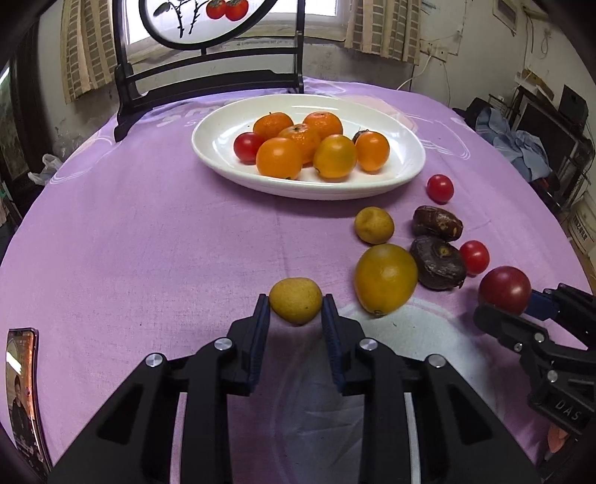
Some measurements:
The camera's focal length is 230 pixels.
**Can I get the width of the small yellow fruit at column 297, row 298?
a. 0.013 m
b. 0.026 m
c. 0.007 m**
b. 0.026 m

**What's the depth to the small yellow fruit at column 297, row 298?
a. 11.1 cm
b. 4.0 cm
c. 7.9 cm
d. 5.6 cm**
a. 11.1 cm

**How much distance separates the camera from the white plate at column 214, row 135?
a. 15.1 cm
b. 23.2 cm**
b. 23.2 cm

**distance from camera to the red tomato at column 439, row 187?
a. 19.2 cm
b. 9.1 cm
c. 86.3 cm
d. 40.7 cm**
a. 19.2 cm

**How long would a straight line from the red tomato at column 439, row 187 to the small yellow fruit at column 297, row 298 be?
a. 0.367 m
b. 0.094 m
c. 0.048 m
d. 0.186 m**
d. 0.186 m

